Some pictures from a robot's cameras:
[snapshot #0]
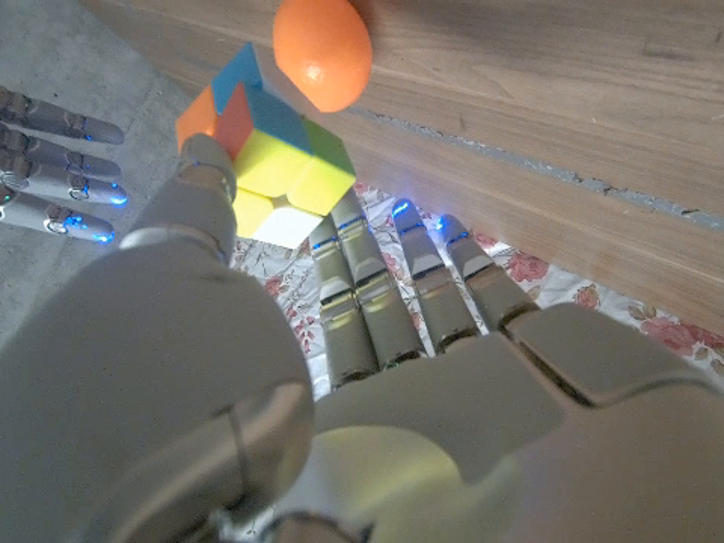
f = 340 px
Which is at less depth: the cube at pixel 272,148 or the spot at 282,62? cube at pixel 272,148
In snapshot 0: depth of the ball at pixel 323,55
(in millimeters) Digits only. 238
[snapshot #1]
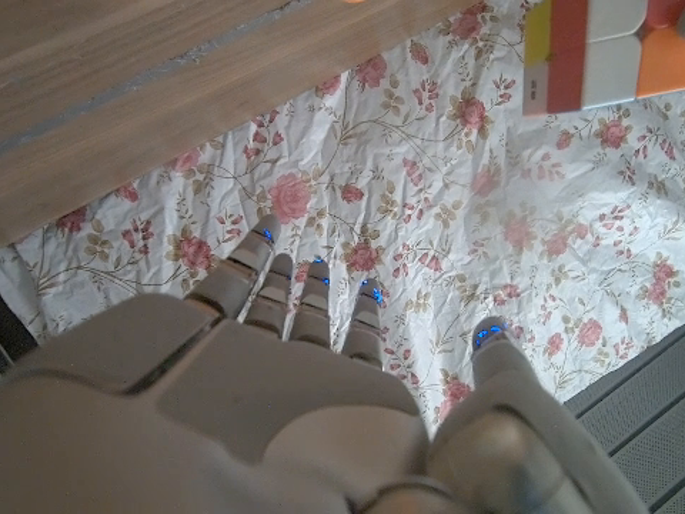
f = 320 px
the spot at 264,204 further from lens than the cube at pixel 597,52 yes
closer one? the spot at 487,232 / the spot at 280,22 spot at 280,22
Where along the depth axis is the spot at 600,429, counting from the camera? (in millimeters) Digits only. 1282
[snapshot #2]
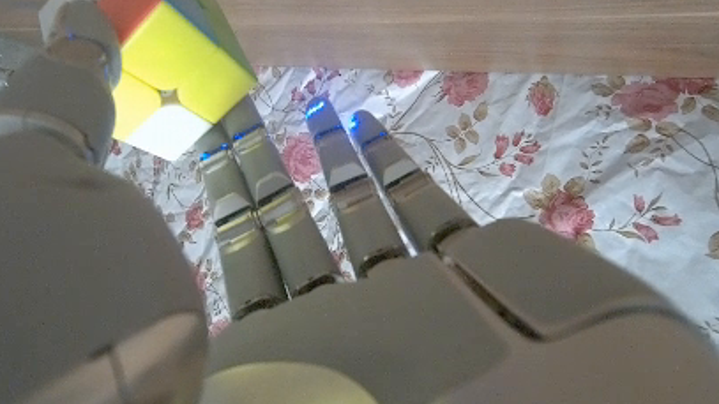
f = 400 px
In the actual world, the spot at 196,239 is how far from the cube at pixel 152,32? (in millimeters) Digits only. 668
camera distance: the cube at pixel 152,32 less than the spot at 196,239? yes
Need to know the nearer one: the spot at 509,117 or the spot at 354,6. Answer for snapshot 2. spot at 354,6
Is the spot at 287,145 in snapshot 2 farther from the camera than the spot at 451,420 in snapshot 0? yes
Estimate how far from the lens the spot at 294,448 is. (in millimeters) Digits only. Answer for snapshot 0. 46
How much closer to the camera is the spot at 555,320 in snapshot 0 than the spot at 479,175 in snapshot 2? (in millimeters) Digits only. 477
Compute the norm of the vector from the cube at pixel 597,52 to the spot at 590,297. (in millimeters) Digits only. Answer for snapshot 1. 740
